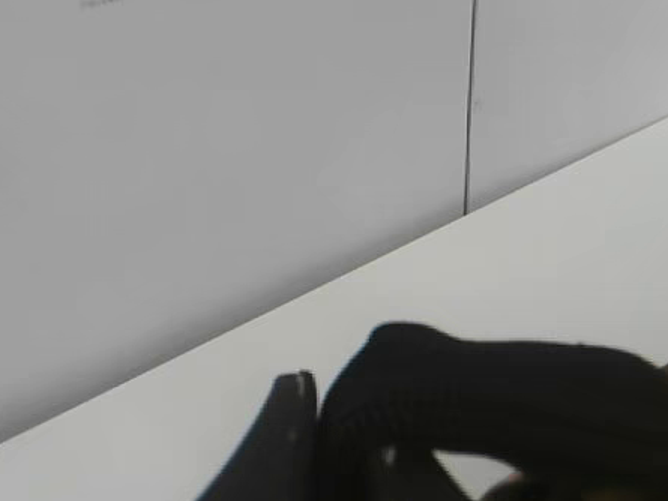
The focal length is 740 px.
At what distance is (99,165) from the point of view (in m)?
0.383

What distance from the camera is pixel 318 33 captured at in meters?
0.429

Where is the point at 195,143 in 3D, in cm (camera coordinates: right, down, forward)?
(-7.7, -6.0, 41.1)

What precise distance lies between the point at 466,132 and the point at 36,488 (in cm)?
36.3

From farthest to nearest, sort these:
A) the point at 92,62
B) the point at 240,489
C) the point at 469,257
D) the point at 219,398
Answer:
the point at 469,257 > the point at 219,398 > the point at 92,62 > the point at 240,489

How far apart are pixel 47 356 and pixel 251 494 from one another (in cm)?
36.4

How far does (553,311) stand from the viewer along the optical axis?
0.466 m

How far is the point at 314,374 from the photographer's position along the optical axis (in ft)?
1.402

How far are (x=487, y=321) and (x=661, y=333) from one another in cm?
9.9

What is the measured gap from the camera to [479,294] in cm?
48.3

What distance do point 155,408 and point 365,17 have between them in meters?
0.260

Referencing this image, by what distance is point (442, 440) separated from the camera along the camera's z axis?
94 mm

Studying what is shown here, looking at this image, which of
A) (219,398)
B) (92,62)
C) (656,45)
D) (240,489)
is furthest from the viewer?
(656,45)

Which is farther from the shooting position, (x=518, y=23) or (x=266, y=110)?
(x=518, y=23)

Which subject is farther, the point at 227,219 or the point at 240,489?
the point at 227,219

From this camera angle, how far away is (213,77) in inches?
15.77

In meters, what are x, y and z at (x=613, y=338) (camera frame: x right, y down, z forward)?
(0.164, 0.051, 0.442)

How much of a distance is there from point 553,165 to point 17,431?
0.452 m

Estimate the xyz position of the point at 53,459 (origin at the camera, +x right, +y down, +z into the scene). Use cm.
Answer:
(-14.6, 10.9, 38.6)

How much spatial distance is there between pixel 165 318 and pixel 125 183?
96 mm

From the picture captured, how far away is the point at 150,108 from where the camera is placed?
1.266 feet

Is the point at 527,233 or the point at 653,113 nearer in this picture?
the point at 527,233

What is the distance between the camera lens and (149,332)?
0.449m
